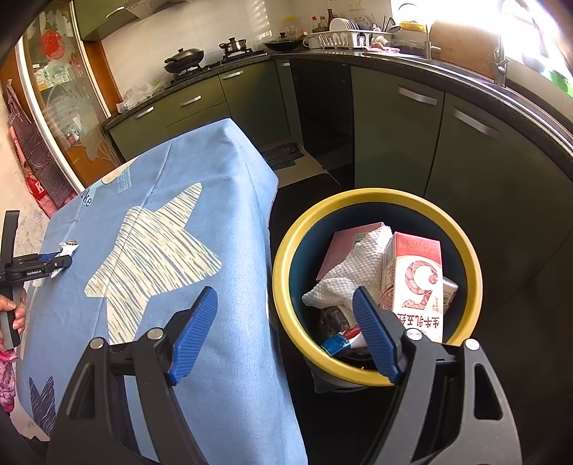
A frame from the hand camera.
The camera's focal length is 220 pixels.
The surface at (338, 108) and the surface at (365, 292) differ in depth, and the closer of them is the surface at (365, 292).
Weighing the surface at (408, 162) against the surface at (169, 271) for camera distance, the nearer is the surface at (169, 271).
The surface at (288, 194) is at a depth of 130 cm.
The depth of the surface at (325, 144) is 113 cm.
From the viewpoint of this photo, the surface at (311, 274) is 28 cm away.
